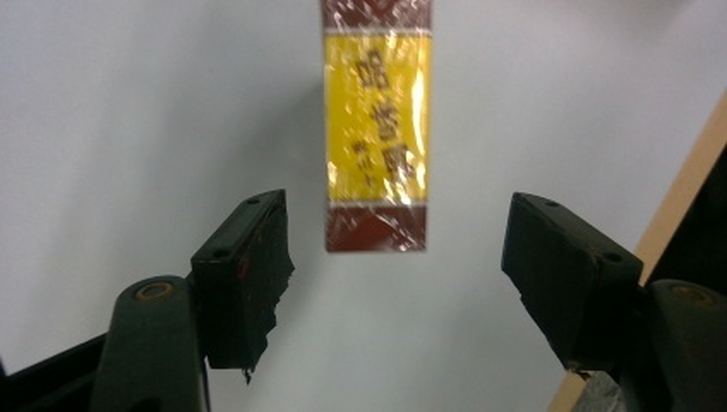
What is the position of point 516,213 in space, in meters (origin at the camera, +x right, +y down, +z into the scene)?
(0.041, 0.002, 0.099)

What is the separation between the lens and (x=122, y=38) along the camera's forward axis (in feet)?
0.607

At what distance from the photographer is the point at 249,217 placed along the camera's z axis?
8.6 cm

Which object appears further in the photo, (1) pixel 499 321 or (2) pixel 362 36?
(1) pixel 499 321

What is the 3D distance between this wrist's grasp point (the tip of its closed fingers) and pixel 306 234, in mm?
101

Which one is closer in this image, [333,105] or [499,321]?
[333,105]

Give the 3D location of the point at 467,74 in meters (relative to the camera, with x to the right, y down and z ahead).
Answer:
(0.055, -0.068, 0.194)

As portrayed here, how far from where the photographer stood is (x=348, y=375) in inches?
8.60

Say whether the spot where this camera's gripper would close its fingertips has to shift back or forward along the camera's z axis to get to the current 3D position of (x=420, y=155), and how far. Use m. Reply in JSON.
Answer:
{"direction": "back", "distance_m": 0.032}

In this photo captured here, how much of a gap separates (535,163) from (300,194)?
0.130 m

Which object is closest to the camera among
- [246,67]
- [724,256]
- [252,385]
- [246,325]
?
[246,325]

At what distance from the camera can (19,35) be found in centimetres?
18.3

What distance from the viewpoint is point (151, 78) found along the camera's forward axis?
0.189 meters

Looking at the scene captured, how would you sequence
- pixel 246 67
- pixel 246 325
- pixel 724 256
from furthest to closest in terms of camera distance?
pixel 724 256 > pixel 246 67 > pixel 246 325

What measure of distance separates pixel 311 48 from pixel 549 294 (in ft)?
0.528

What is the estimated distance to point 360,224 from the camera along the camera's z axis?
0.083 metres

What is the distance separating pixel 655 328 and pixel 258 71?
18.7cm

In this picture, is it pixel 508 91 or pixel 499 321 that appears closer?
pixel 508 91

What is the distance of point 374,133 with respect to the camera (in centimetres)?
7.9

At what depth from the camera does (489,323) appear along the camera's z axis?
0.713 feet

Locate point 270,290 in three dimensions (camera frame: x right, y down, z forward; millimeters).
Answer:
(-21, 19, 85)

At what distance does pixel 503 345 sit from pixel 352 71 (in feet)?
0.658

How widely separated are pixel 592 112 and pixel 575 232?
15.5cm

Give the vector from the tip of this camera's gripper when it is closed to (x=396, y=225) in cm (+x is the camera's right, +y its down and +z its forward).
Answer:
(-0.3, -0.2, -2.9)

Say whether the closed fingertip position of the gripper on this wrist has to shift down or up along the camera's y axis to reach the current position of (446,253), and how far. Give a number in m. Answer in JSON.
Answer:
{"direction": "down", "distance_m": 0.020}

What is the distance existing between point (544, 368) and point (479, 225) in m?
0.100

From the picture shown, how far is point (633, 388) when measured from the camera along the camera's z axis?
0.066 m
